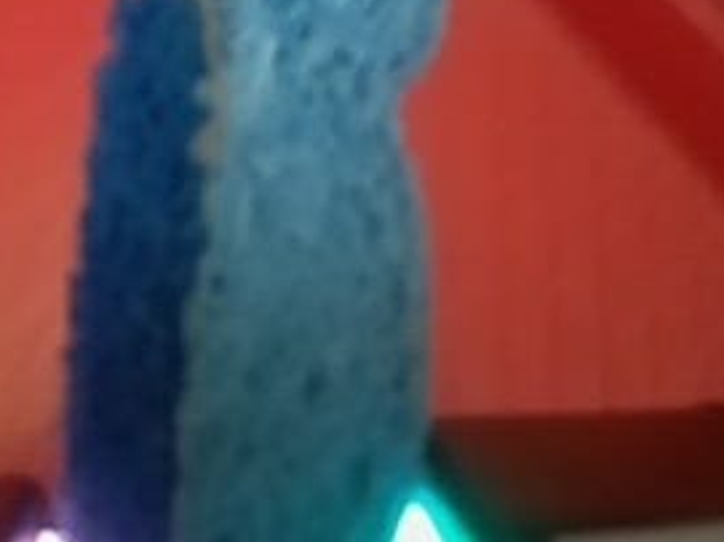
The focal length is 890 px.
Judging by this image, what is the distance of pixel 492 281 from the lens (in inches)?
5.31

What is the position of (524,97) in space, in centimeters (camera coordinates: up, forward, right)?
(2.7, 14.0, 2.5)

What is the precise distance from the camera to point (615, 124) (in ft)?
0.471

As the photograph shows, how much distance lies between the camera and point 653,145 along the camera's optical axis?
145 millimetres

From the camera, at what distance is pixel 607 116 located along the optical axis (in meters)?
0.143

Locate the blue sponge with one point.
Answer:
(271, 385)

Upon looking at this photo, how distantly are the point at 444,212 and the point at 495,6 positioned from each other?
3.4 cm

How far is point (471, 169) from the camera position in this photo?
5.35 inches

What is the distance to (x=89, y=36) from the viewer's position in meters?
0.122

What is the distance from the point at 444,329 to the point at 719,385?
46 millimetres

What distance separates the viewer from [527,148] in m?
0.139

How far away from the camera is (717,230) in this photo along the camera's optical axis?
147mm

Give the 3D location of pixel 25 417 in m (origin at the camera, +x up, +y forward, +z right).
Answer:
(-0.020, 0.113, -0.044)
